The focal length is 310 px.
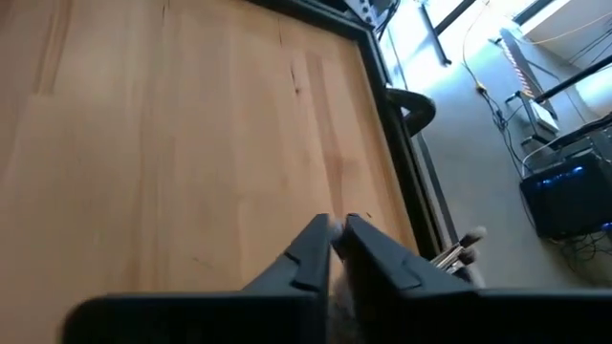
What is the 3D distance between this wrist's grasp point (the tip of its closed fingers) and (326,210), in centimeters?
16.4

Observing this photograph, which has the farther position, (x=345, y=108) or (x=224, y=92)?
(x=345, y=108)

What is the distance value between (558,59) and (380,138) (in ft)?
18.647

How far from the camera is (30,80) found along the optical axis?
197 millimetres

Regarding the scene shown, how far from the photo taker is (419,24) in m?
2.801

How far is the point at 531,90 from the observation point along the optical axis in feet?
11.381

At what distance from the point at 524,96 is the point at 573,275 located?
1.676 metres

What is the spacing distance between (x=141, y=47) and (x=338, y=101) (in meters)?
0.195

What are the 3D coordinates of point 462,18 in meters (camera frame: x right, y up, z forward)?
(1.492, 1.541, 3.081)

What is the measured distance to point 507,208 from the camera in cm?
217.3

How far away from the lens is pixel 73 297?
0.162 metres

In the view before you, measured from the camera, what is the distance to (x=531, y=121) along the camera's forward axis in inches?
118.49

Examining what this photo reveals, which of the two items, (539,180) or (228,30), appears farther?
(539,180)

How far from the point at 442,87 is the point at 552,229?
132.0 cm

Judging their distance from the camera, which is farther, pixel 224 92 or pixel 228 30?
pixel 228 30

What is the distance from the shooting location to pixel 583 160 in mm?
2187

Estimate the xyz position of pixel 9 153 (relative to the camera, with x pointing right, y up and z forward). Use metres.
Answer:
(-0.172, 0.011, 0.175)

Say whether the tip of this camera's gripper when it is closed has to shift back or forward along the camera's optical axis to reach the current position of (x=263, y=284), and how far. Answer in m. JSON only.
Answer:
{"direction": "back", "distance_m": 0.048}

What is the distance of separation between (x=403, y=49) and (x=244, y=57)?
7.918 ft

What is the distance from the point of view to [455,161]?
210.2 centimetres

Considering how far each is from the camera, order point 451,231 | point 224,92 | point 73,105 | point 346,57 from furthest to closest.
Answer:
point 451,231 > point 346,57 > point 224,92 > point 73,105

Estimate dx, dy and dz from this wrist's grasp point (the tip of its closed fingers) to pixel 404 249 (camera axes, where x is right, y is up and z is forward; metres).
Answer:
(0.013, -0.001, -0.031)

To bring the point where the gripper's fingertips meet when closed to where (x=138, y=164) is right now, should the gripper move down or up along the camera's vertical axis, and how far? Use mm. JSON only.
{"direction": "up", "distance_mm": 24}

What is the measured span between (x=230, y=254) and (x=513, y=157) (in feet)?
9.651

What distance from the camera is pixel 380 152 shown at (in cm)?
34.4

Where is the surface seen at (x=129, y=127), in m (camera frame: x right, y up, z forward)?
(-0.128, 0.032, 0.216)

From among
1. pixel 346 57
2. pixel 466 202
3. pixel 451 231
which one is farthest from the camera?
pixel 466 202
